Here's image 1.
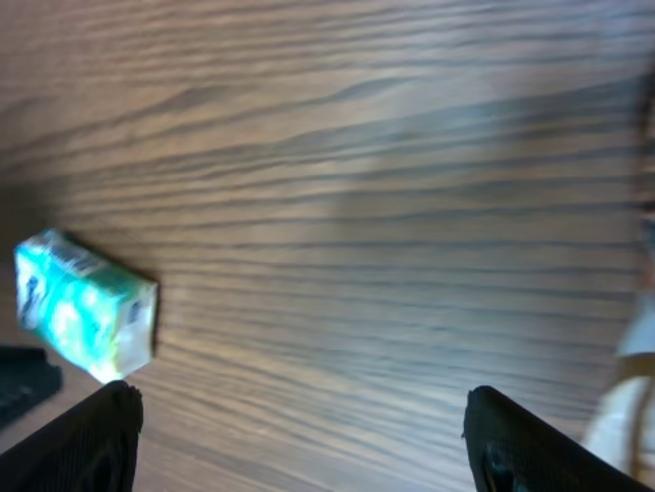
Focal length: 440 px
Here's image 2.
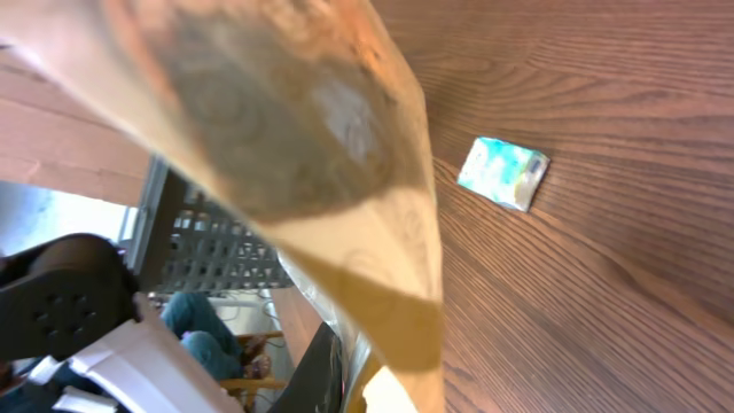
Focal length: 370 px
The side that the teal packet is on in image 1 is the left.
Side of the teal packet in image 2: right.
